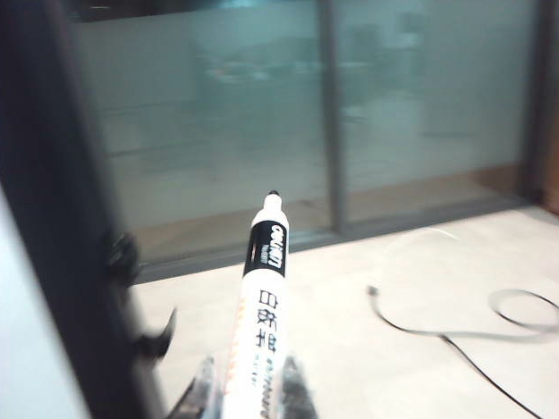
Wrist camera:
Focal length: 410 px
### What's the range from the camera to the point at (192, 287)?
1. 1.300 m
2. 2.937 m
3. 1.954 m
3.

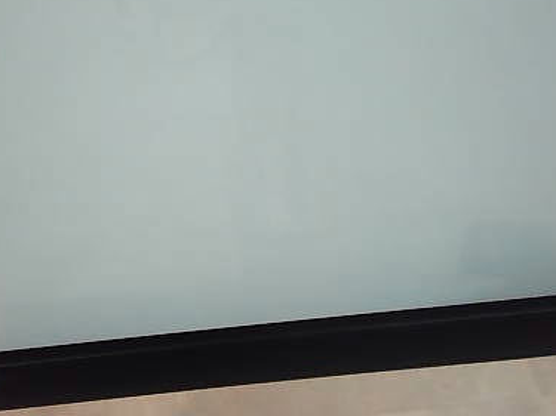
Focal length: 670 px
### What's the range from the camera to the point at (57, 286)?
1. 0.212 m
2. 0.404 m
2.

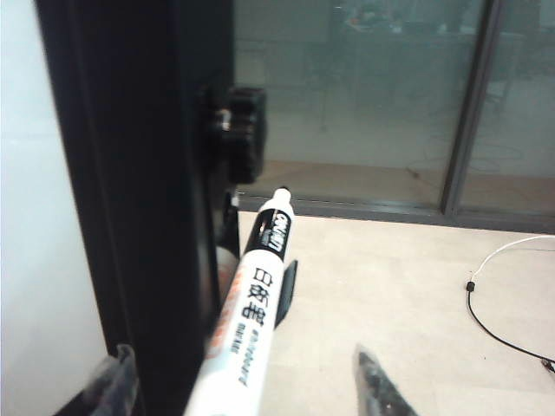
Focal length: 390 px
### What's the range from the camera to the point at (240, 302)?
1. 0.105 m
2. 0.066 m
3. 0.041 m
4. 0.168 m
1.

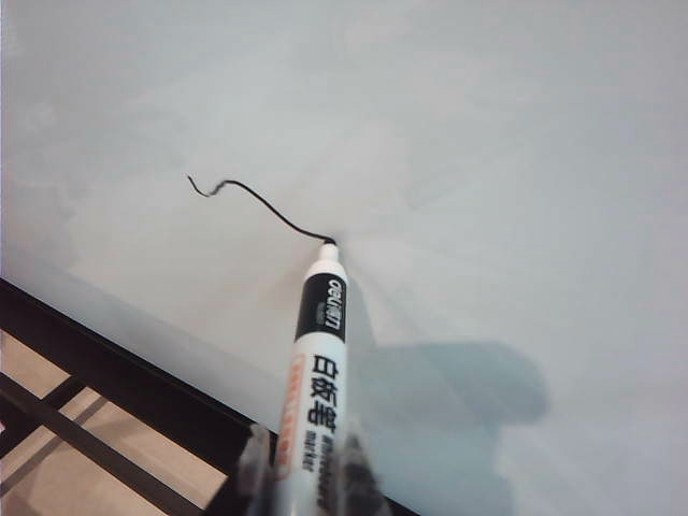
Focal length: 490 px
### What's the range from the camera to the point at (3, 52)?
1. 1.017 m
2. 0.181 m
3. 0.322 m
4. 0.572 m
3.

